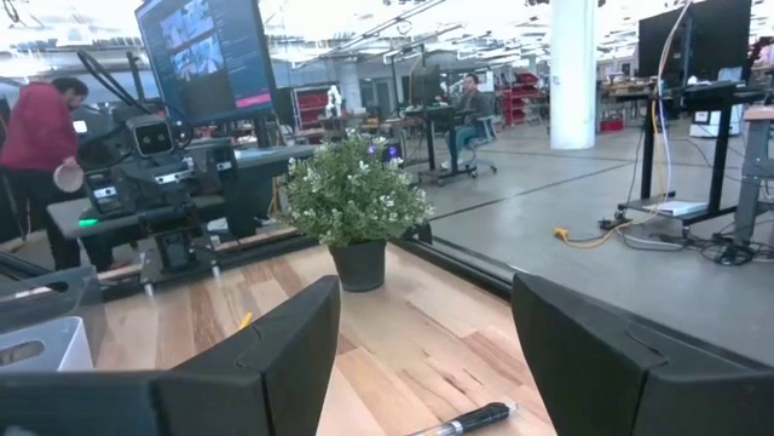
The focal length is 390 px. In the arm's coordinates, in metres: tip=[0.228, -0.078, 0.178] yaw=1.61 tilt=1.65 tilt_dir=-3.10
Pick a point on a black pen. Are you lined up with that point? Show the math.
Black pen: at (496, 412)
Where the gripper would land if it went straight down: below the picture
Gap right in the picture ~ 0.063 m
Gap up in the picture ~ 0.160 m
Picture right, in the arm's axes = (cos(yaw), sin(yaw)) = (cos(1.61), sin(1.61)) = (-0.039, 0.999)
Picture up, in the arm's axes = (-sin(yaw), cos(yaw)) = (-0.999, -0.039)
Move = gap right * picture right + gap up * picture up = 0.063 * (-0.039, 0.999) + 0.160 * (-0.999, -0.039) = (-0.162, 0.057) m
Target = tip + move = (0.228, -0.078) + (-0.162, 0.057) = (0.066, -0.021) m
Length of the move = sqrt((-0.162)**2 + 0.057**2) = 0.172 m
Lined up (within 0.02 m)? 0.172 >= 0.02, so no
